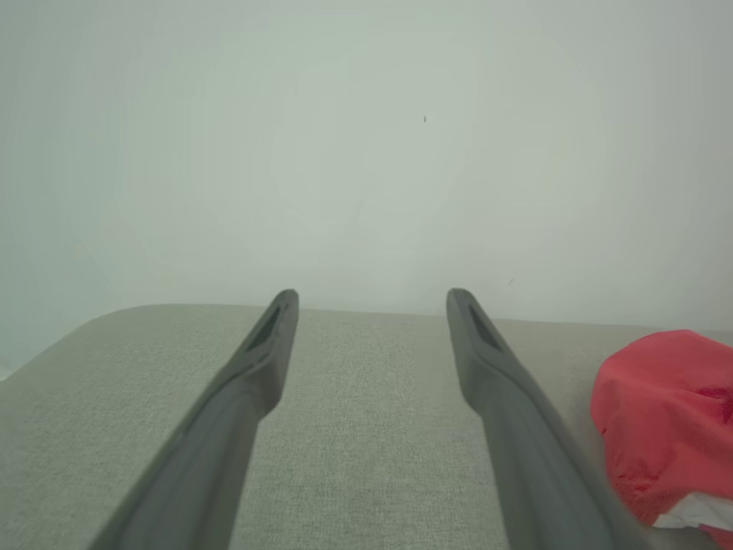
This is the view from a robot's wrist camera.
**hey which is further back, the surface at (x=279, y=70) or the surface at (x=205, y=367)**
It's the surface at (x=279, y=70).

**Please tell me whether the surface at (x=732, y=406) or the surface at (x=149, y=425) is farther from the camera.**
That's the surface at (x=149, y=425).

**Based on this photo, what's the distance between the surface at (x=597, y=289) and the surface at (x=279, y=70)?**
About 0.632 meters, straight-line.

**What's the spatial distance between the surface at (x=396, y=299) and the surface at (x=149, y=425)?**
roughly 0.441 meters

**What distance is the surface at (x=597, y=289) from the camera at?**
0.645 meters from the camera.

